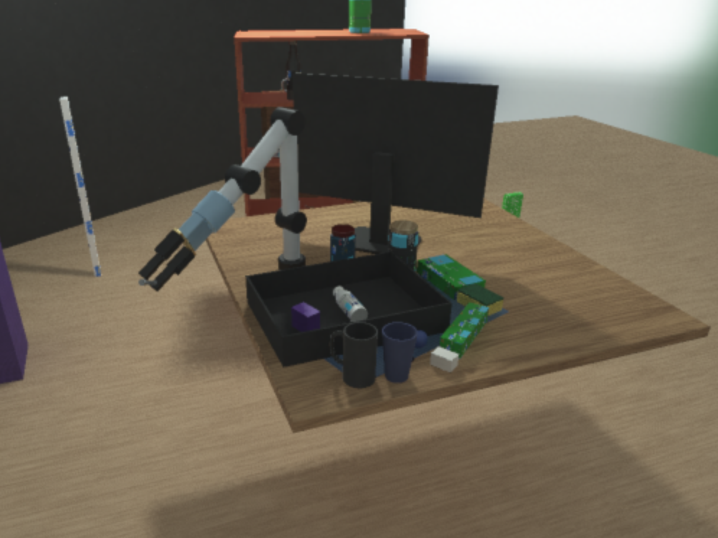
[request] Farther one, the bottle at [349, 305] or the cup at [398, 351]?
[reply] the bottle
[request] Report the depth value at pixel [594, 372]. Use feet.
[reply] approx. 8.4 ft
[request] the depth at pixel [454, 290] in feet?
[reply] approx. 5.0 ft
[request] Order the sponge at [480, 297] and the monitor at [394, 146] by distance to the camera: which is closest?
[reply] the sponge
